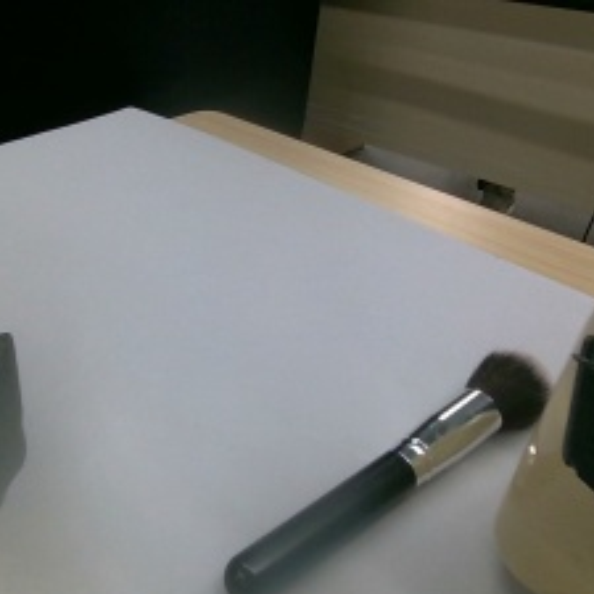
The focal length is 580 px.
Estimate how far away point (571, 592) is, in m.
0.17
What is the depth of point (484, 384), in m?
0.24
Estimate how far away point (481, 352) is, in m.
0.29
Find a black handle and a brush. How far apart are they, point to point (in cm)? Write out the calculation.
Black handle: at (339, 516), depth ~ 19.8 cm
Brush: at (500, 402), depth ~ 23.5 cm
Offset in the image plane ~ 8.0 cm
Depth offset = 23.5 - 19.8 = 3.7 cm
Total distance = sqrt(offset in the image plane**2 + depth offset**2) = sqrt(8.0**2 + 3.7**2) = 8.8 cm
